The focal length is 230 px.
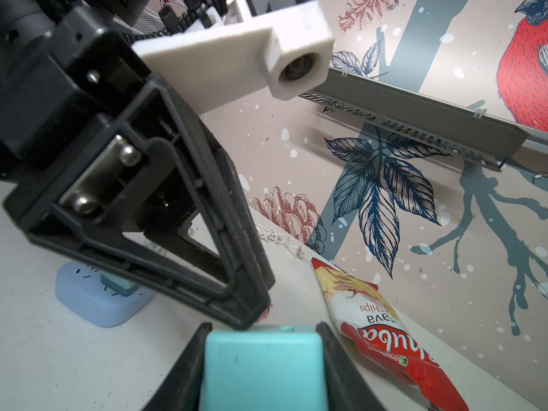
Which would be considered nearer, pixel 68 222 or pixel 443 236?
pixel 68 222

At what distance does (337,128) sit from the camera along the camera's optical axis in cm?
63.3

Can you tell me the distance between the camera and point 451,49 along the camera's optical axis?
0.508 metres

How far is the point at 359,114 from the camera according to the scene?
47.1 cm

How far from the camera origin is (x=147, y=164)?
79 mm

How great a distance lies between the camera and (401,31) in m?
0.547

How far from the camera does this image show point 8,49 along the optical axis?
0.095 m

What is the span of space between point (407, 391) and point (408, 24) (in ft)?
2.256

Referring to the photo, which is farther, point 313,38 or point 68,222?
point 313,38

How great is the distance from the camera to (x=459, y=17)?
0.497 metres

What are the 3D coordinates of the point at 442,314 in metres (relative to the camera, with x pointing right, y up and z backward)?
(0.391, -0.237, -0.558)

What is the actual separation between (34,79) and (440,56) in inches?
26.99

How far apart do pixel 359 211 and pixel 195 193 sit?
605 millimetres

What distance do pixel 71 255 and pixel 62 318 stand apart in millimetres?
263

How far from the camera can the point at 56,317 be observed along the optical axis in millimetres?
247

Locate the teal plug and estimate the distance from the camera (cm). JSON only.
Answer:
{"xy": [262, 370], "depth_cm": 7.3}

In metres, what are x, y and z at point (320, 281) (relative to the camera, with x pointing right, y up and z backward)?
(0.097, -0.149, -0.496)

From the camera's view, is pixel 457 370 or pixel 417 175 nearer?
pixel 457 370
